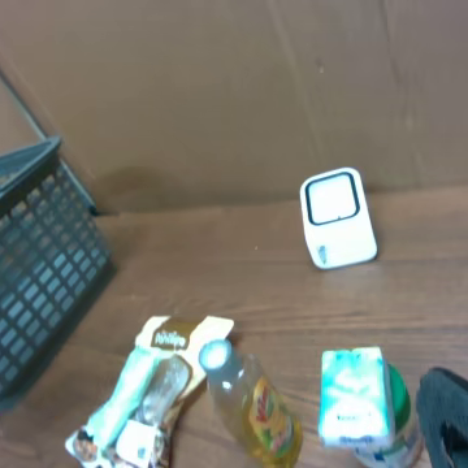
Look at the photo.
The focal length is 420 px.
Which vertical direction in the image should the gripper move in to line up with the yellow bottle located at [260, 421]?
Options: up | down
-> down
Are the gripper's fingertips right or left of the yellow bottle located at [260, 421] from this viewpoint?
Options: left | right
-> left
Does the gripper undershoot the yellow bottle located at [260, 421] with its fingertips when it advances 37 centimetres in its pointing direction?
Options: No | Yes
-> No
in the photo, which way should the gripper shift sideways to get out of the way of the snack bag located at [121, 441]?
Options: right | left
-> right
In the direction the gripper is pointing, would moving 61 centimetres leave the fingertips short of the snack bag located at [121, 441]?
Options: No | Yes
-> No
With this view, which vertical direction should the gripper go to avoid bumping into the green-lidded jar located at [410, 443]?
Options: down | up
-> up
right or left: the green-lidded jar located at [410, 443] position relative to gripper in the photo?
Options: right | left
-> right
